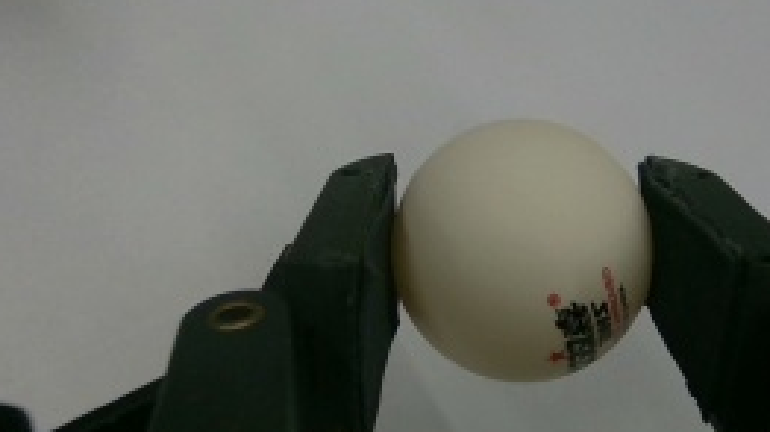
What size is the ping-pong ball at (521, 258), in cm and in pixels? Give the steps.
Physical span ≈ 3.1 cm
Opposite edges: (521, 121), (521, 380)
Apparent span = 380 - 121 = 259 px
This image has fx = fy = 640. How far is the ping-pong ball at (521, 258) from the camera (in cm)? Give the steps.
Depth = focal length × physical span / apparent span = 640 × 3.1 / 259 = 7.7 cm
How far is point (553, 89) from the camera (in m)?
0.205
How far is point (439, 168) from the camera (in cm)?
8.0
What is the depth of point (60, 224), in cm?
15.6
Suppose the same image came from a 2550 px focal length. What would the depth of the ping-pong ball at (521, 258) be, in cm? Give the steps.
Depth = focal length × physical span / apparent span = 2550 × 3.1 / 259 = 30.5 cm
